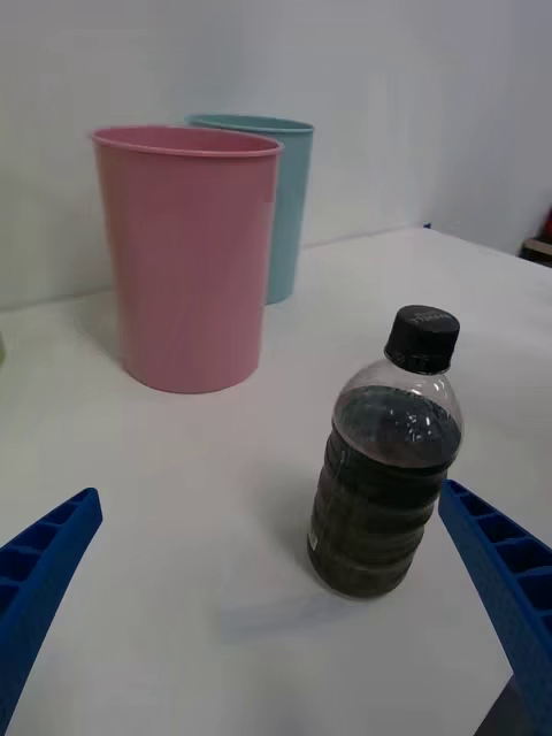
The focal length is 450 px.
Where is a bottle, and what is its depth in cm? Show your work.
Location: (388, 461)
Edges: (328, 439), (450, 465)
Span in pixels = sqrt((450 - 328)**2 + (465 - 439)**2) = 125 px
True span ~ 6.5 cm
Depth = focal length * true span / span in pixels = 450 * 6.5 / 125 = 23.4 cm
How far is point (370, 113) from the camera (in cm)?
79.3
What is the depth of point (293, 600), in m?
0.28
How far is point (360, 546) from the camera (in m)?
0.26
